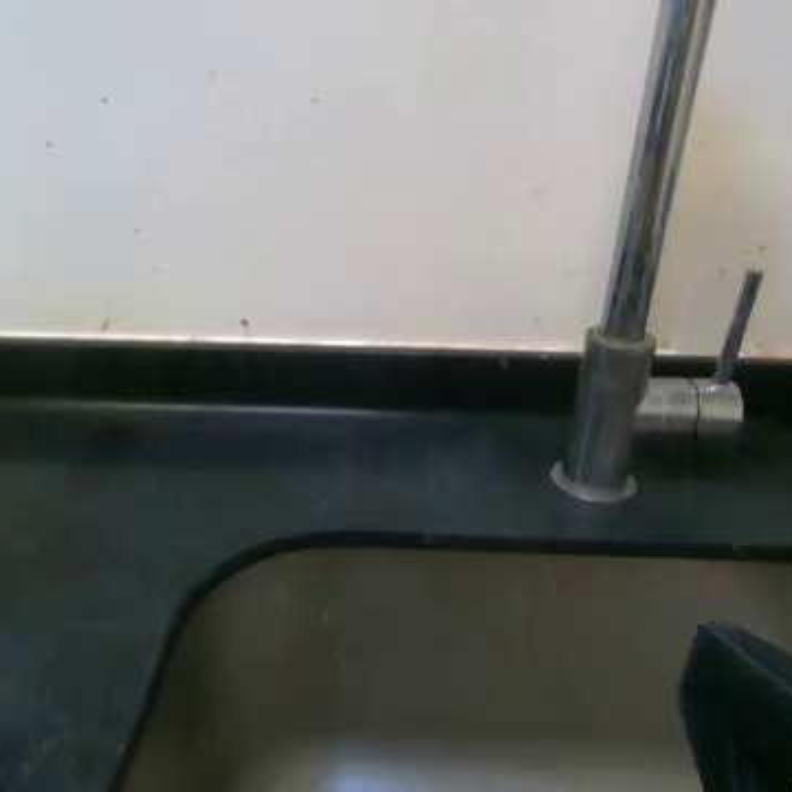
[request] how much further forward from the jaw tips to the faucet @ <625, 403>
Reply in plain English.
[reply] The fingertips would come level with the faucet @ <625, 403> after a forward move of 271 millimeters.
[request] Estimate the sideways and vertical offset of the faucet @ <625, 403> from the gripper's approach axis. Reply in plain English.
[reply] To center the faucet @ <625, 403> on the tool axis, the gripper moves 148 millimeters to the right and 110 millimeters down.
